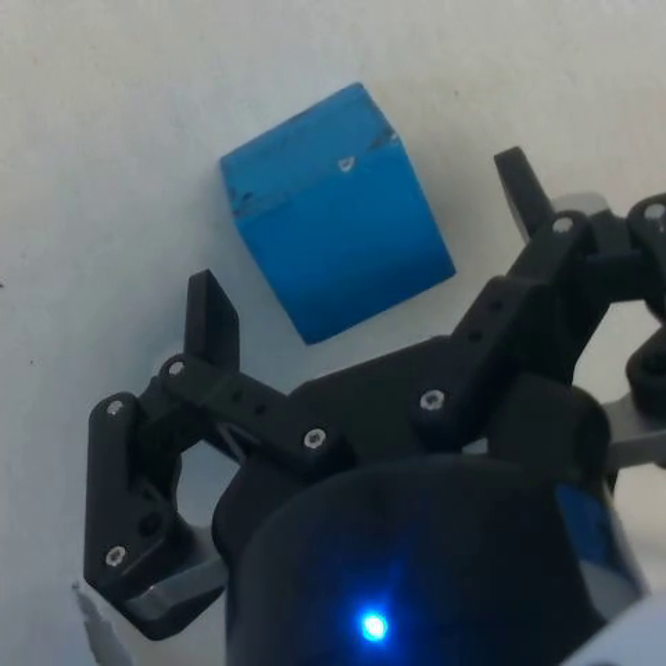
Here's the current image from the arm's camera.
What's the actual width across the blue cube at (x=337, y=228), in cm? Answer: 4.8 centimetres.
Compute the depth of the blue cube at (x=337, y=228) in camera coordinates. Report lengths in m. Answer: 0.235 metres.
